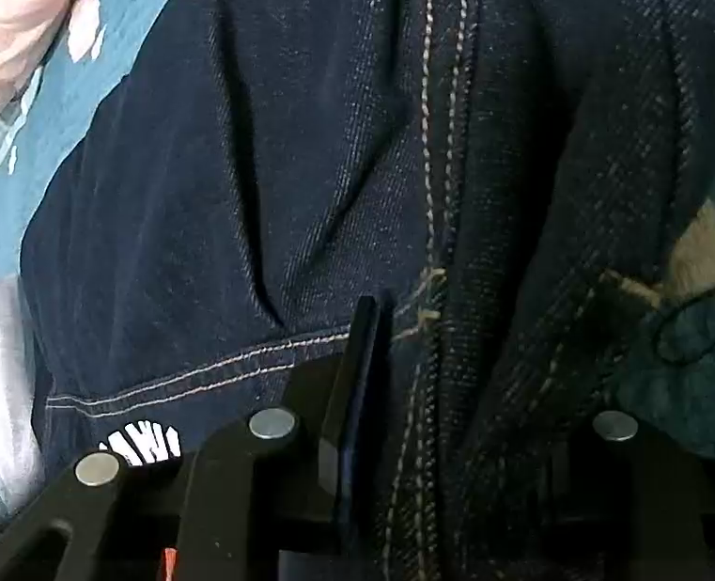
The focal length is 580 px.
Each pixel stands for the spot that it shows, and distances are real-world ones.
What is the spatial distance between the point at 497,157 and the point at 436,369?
0.040 m

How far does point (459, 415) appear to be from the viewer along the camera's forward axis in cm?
9.4

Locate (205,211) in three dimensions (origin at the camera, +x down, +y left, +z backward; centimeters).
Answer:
(-2.4, 5.1, -18.7)

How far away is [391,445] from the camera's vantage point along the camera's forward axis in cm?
9.3

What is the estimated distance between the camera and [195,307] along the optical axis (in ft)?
0.635

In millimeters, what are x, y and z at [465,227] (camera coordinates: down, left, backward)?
(-11, -19, -103)

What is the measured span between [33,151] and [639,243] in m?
0.634

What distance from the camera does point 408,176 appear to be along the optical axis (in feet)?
0.420

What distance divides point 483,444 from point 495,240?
0.036 m

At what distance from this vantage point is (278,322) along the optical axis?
0.542ft

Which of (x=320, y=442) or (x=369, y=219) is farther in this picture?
(x=369, y=219)

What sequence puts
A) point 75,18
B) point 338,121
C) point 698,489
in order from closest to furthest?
point 698,489, point 338,121, point 75,18

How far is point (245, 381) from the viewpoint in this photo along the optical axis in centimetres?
17.7

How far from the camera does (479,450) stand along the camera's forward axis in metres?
0.088

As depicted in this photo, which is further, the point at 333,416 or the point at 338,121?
the point at 338,121

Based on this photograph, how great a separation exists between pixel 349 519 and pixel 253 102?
0.140m

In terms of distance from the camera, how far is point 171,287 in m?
0.202

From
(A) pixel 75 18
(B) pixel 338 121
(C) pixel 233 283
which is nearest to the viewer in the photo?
(B) pixel 338 121

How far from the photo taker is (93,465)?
8.0cm

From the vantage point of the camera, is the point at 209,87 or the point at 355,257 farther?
the point at 209,87

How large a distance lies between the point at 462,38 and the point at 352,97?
0.035 metres

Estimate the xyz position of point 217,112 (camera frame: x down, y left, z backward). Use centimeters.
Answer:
(-5.6, 4.7, -18.0)

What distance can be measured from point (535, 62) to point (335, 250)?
2.73 inches
